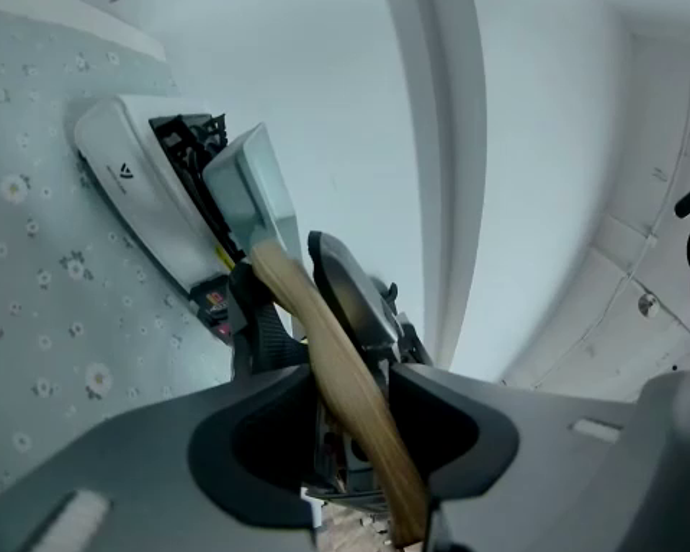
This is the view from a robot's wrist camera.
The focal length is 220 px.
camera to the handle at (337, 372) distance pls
Around 9 centimetres.
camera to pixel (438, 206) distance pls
Around 76 centimetres.
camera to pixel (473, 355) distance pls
Around 152 centimetres.
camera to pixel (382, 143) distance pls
Around 56 centimetres.
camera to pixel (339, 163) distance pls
Around 57 centimetres.
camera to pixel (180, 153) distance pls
Around 16 centimetres.
